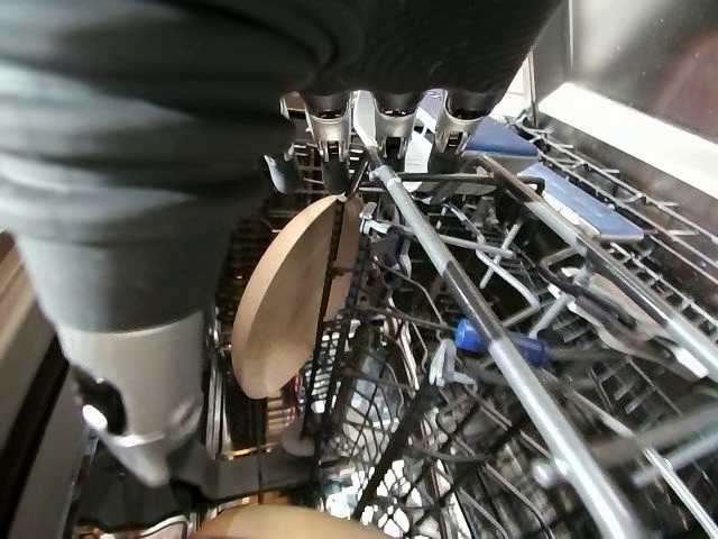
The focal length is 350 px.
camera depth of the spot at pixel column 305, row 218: 26 centimetres
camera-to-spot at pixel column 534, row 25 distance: 6 centimetres
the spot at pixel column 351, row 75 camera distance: 7 centimetres
